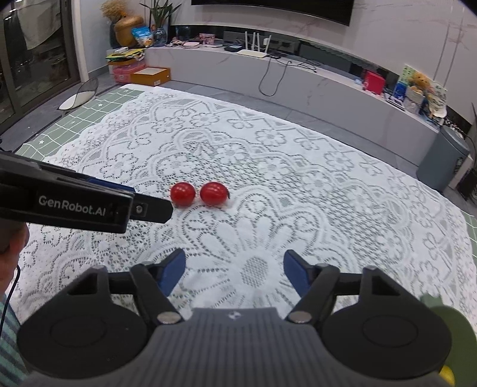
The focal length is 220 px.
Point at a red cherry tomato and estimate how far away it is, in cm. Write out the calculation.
Location: (214, 194)
Opposite edges: (205, 184), (222, 203)
Apparent size = √((222 − 205)² + (203 − 184)²) = 25 px
Actual size ≈ 3.2 cm
Distance from the camera = focal length × actual size ÷ apparent size = 220 × 3.2 ÷ 25 = 28.2 cm
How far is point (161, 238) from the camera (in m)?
0.252
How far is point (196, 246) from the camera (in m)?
0.249
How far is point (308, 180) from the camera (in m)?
0.340
